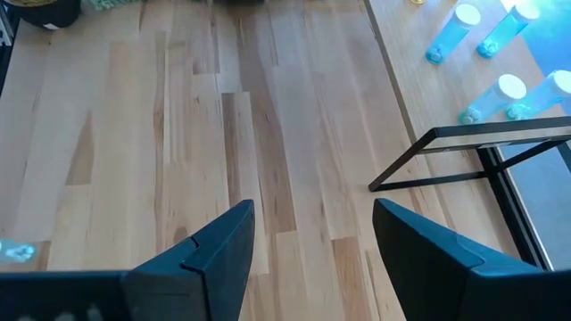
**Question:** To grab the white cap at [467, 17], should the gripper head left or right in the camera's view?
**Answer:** Right.

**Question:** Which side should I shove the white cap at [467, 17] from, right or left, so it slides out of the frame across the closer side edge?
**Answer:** Left.

